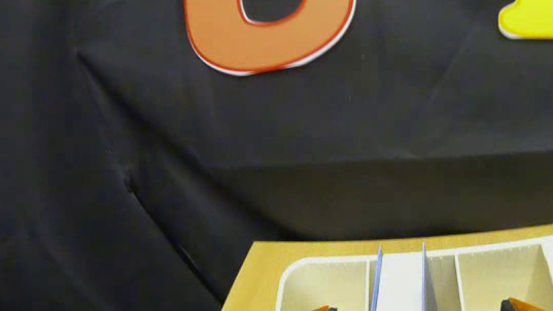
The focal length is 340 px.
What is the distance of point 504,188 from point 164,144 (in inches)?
22.99

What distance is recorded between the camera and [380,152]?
42.3 cm

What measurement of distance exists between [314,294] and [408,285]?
0.466 feet

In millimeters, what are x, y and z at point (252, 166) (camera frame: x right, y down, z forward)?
(-39, 19, 531)

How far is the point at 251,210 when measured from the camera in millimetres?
603

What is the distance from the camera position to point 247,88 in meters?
0.466

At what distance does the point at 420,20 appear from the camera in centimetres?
32.6

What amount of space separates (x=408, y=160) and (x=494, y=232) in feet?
0.693

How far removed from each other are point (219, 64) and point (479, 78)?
1.174 feet

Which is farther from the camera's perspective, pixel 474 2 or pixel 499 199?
pixel 499 199

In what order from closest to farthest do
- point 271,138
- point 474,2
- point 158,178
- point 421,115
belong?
1. point 474,2
2. point 421,115
3. point 271,138
4. point 158,178

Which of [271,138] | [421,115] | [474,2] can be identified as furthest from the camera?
[271,138]

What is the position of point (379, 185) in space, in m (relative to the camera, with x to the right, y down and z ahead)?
(0.146, 0.050, 0.446)

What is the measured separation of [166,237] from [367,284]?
0.558 m

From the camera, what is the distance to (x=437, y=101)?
0.361 metres

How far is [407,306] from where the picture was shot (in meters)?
0.152

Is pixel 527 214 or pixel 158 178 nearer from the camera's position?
pixel 527 214

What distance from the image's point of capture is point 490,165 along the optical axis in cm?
36.4

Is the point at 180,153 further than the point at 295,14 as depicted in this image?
Yes

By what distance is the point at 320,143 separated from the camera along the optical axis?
46.0cm

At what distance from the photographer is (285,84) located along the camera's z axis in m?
0.440

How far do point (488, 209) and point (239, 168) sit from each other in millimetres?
404

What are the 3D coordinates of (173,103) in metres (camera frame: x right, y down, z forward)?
(-0.184, -0.096, 0.537)
